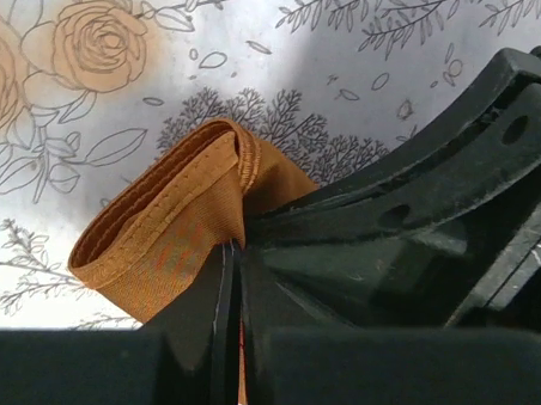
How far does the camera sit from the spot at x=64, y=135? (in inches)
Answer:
Roughly 5.9 inches.
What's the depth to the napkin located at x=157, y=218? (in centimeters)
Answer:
Roughly 14.7 centimeters.
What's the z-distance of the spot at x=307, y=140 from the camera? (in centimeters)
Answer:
Roughly 17.8 centimeters.
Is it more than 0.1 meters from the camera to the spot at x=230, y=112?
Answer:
Yes.
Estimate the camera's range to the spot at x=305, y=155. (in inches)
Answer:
Roughly 7.1 inches.
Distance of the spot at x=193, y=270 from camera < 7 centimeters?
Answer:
No.
